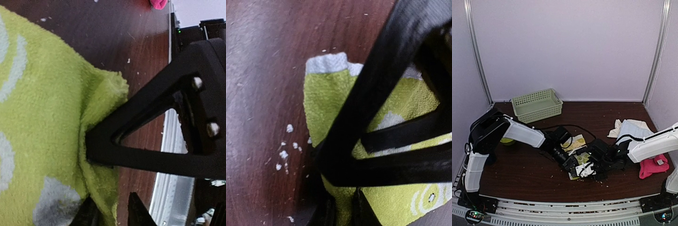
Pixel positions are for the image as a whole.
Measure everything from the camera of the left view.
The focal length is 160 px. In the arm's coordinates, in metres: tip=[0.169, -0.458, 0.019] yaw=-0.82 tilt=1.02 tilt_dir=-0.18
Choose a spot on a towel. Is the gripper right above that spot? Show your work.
Towel: at (27, 117)
Where the gripper would land: (107, 197)
Offset right in the picture ≈ -0.053 m
Offset up in the picture ≈ 0.048 m
Picture right, in the arm's axes = (cos(yaw), sin(yaw)) = (cos(-0.82), sin(-0.82)) = (0.682, -0.731)
Picture up, in the arm's axes = (-sin(yaw), cos(yaw)) = (0.731, 0.682)
Move = offset right × picture right + offset up × picture up = -0.053 × (0.682, -0.731) + 0.048 × (0.731, 0.682) = (-0.001, 0.071) m
Target = tip + move = (0.169, -0.458) + (-0.001, 0.071) = (0.168, -0.387) m
Length of the move = √((-0.001)² + 0.071²) = 0.071 m
Lined up (within 0.02 m)? 0.071 ≥ 0.02, so no
